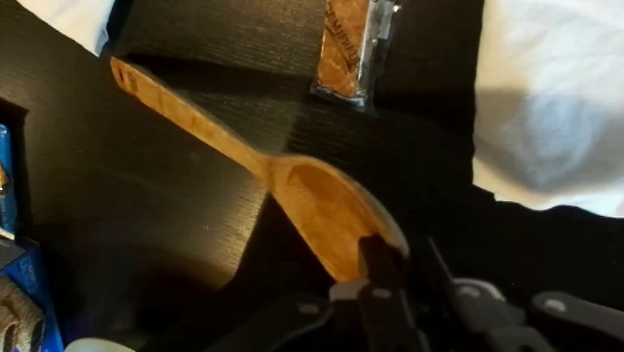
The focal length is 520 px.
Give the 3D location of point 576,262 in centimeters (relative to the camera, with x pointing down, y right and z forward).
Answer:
(5.4, 16.4, 32.1)

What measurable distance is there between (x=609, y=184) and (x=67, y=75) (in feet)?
1.262

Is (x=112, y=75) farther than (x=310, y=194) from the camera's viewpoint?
Yes

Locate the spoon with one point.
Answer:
[190,117]

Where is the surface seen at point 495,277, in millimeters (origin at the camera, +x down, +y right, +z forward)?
(69, 124, 347)

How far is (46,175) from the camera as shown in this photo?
481 millimetres

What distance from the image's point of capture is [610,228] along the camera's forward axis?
304 millimetres

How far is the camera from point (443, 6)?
286mm

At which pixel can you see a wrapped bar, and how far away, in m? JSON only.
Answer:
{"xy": [348, 27], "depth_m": 0.292}

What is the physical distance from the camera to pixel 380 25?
29.6 centimetres

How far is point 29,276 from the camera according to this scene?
52.7cm

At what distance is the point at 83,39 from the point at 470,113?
10.53 inches

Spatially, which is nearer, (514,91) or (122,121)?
(514,91)

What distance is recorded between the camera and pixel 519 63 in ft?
0.860

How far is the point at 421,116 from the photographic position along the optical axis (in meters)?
0.318

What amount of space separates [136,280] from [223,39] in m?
0.271

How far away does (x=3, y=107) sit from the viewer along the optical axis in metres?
0.461

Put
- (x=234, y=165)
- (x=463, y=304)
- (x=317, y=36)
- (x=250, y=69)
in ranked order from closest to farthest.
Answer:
(x=463, y=304) < (x=317, y=36) < (x=250, y=69) < (x=234, y=165)

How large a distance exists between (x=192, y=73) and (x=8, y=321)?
0.348 meters
